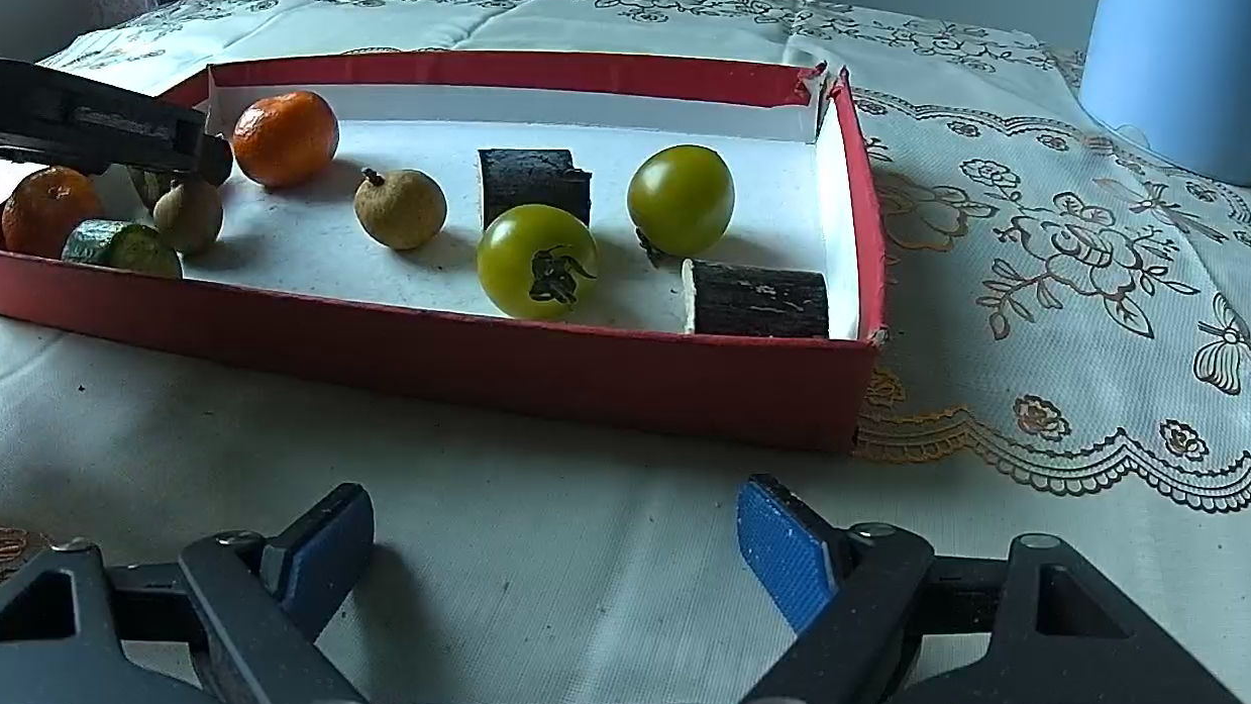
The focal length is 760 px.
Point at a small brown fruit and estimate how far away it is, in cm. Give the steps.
Location: (398, 206)
Edges: (354, 208), (446, 211)
Apparent size = √((446 - 354)² + (211 - 208)²) = 92 px
Physical size ≈ 3.1 cm
Distance from the camera = focal length × physical size / apparent size = 760 × 3.1 / 92 = 25.6 cm
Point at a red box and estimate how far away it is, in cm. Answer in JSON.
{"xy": [745, 389], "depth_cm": 16.7}
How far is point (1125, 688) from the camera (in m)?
0.050
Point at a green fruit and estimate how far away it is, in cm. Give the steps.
Location: (538, 252)
Edges: (477, 261), (598, 261)
Apparent size = 598 - 477 = 121 px
Physical size ≈ 3.4 cm
Distance from the camera = focal length × physical size / apparent size = 760 × 3.4 / 121 = 21.4 cm
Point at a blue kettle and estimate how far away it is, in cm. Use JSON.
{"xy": [1160, 83], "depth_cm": 32.5}
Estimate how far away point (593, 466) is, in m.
0.178
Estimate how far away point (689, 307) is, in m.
0.177
